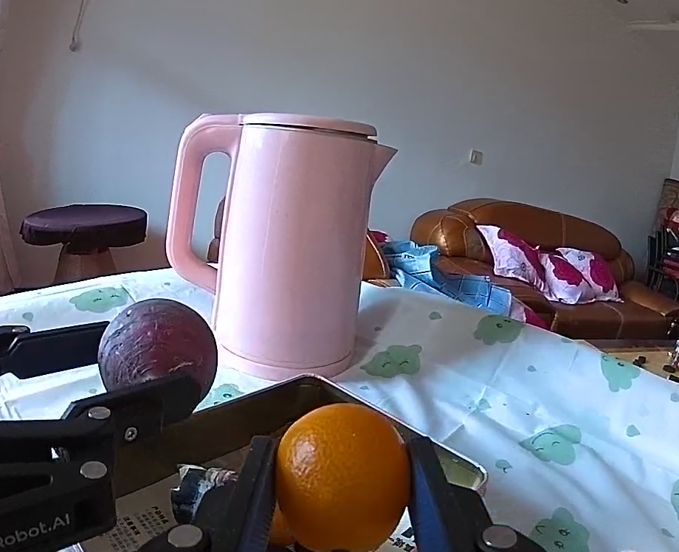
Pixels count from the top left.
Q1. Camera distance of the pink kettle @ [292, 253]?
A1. 0.37 metres

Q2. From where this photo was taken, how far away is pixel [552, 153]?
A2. 3.08 metres

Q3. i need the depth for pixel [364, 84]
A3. 2.50 metres

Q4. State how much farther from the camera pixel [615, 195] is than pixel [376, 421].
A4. 3.30 metres

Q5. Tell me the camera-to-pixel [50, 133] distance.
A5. 1.97 metres

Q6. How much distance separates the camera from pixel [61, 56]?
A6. 1.87 metres

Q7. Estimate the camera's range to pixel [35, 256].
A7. 2.03 metres

